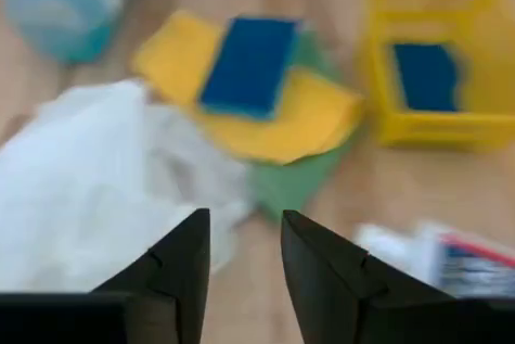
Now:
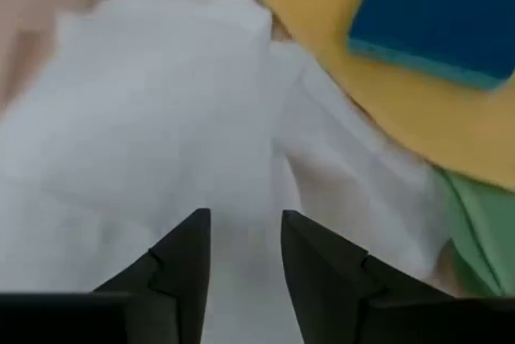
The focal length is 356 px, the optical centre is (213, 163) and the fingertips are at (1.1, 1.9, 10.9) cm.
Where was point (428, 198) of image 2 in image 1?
[248, 180]
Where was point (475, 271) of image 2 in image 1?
[274, 210]
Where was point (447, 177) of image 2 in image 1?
[256, 167]
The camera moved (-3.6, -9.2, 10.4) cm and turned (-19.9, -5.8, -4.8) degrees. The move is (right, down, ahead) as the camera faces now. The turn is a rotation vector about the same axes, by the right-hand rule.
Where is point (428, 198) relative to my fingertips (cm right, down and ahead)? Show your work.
Match in image 1: (248, 180)
Lens distortion: small
With the camera's turn undone = (248, 180) rotated by (19.9, 5.8, 4.8) degrees = (291, 57)
Disparity in y = 57 − 198 = -141 px
Pixels from centre = 57 − 163 = -106 px
Depth = (focal length × move down − pixels from centre × move ahead) ÷ disparity = (356 × (-9.2) − (-106) × 10.4) ÷ (-141) = (-3275.2 − (-1102.4)) ÷ (-141) = -2172.8 ÷ (-141) = 15.4 cm
Right of the camera = (x − centre x) × depth ÷ focal length = (428 − 213) × 15.4 ÷ 356 = 9.3 cm
Down from the camera = (y − centre y) × depth ÷ focal length = (198 − 163) × 15.4 ÷ 356 = 1.5 cm
Offset = (right, down, depth) − fingertips = (9.3, 1.5, 15.4) − (1.1, 1.9, 10.9) = (8.2, -0.4, 4.5) cm
Between the fingers? no
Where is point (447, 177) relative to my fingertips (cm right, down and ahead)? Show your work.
Match in image 1: (256, 167)
Lens distortion: small
With the camera's turn undone = (256, 167) rotated by (19.9, 5.8, 4.8) degrees = (302, 43)
Disparity in x = 302 − 447 = -145 px
Pixels from centre = 302 − 213 = 89 px
Depth = (focal length × move right − pixels from centre × move ahead) ÷ disparity = (356 × (-3.6) − 89 × 10.4) ÷ (-145) = (-1281.6 − 925.6) ÷ (-145) = -2207.2 ÷ (-145) = 15.2 cm
Right of the camera = (x − centre x) × depth ÷ focal length = (447 − 213) × 15.2 ÷ 356 = 10.0 cm
Down from the camera = (y − centre y) × depth ÷ focal length = (177 − 163) × 15.2 ÷ 356 = 0.6 cm
Offset = (right, down, depth) − fingertips = (10.0, 0.6, 15.2) − (1.1, 1.9, 10.9) = (8.9, -1.3, 4.3) cm
Between the fingers? no
